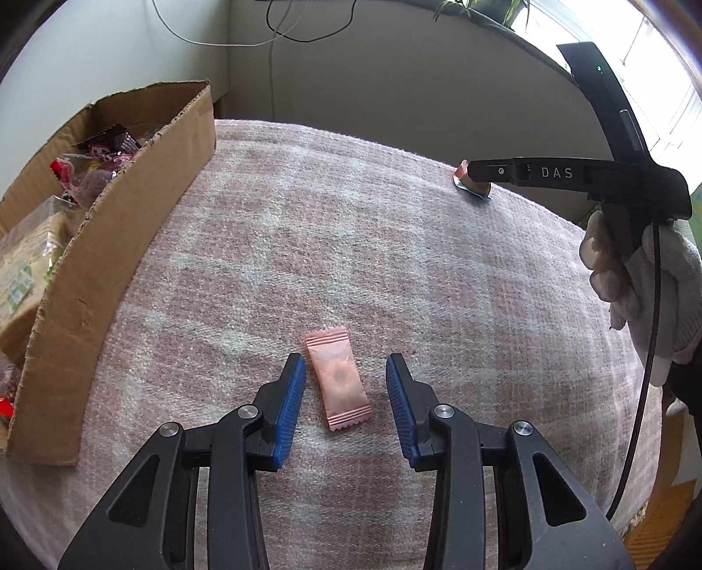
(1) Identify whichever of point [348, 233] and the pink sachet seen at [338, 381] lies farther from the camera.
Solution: point [348, 233]
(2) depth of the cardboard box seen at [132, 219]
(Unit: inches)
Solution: 4.2 inches
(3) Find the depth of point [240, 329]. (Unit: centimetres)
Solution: 12.8 centimetres
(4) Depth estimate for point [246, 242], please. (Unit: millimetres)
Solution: 151 millimetres
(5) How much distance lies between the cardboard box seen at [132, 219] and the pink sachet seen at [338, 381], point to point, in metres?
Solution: 0.137 metres
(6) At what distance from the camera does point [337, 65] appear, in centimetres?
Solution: 41.6 centimetres
